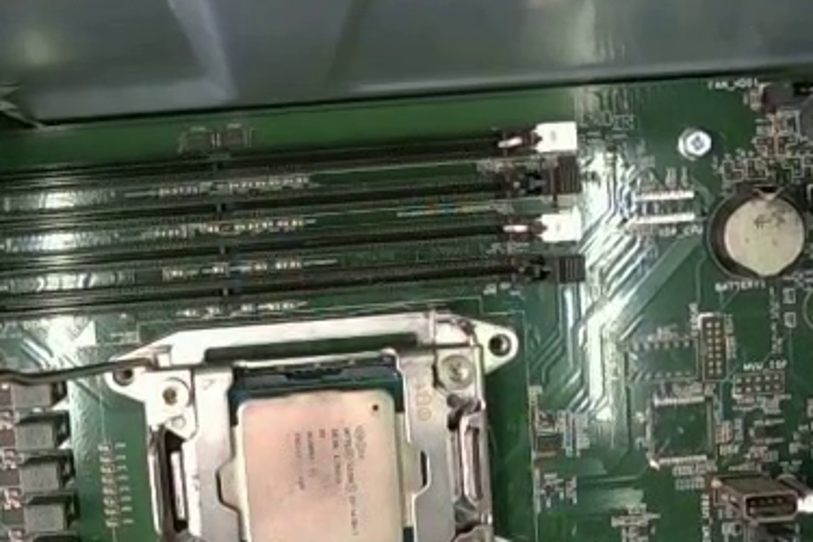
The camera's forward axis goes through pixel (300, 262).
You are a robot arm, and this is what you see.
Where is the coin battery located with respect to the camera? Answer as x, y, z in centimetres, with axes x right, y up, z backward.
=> 11.2, 0.7, -20.9
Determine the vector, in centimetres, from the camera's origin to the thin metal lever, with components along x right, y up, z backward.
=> -6.6, -2.8, -20.9
